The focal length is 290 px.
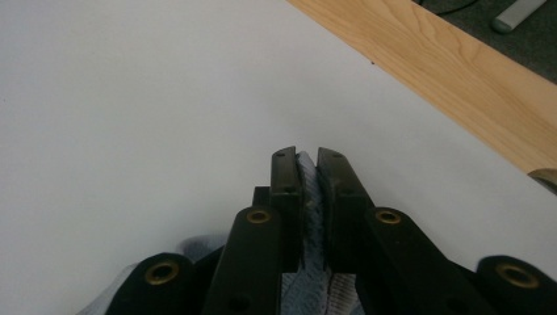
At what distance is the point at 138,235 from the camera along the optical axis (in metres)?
0.172

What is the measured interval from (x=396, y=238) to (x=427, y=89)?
200mm

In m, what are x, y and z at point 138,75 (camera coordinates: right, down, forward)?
(-0.109, -0.064, 0.223)

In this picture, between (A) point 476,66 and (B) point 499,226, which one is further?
(A) point 476,66

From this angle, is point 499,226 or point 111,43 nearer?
point 499,226

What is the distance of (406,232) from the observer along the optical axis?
65 millimetres

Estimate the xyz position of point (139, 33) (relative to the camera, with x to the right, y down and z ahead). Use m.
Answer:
(-0.117, -0.105, 0.241)

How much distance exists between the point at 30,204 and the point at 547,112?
0.369 metres

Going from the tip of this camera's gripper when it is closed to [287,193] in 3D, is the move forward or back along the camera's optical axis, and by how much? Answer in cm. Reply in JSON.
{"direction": "back", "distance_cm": 3.3}

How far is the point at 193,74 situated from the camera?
220mm

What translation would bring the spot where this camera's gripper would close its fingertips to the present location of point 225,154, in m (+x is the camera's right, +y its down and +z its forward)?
(-0.044, -0.009, 0.078)

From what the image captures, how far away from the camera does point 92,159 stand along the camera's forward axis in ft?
0.638

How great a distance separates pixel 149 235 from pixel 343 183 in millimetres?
136

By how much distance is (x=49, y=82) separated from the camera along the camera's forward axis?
22.4 cm

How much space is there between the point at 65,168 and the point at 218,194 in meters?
0.110

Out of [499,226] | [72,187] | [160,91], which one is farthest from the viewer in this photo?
[160,91]

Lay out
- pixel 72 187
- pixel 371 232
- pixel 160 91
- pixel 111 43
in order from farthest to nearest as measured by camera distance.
pixel 111 43
pixel 160 91
pixel 72 187
pixel 371 232

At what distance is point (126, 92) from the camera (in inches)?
8.53

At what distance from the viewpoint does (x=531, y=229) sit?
163 mm

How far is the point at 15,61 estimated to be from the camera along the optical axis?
235 mm

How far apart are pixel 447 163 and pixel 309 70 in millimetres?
115

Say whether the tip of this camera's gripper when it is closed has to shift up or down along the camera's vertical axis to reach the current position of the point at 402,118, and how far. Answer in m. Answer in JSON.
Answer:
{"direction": "up", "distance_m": 0.033}

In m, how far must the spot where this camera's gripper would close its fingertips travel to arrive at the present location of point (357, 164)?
0.083

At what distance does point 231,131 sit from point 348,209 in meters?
0.134

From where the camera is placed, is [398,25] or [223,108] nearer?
[223,108]

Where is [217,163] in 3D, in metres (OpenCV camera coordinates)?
(-0.040, 0.004, 0.188)

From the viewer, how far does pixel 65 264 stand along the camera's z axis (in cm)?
16.7
